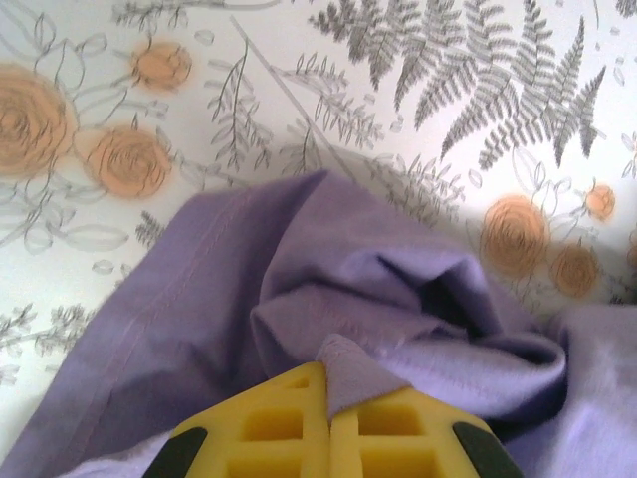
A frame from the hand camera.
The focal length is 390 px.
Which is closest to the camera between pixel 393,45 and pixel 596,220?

Pixel 393,45.

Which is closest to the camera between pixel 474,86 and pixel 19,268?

Pixel 19,268.

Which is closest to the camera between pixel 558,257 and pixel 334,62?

Pixel 334,62.

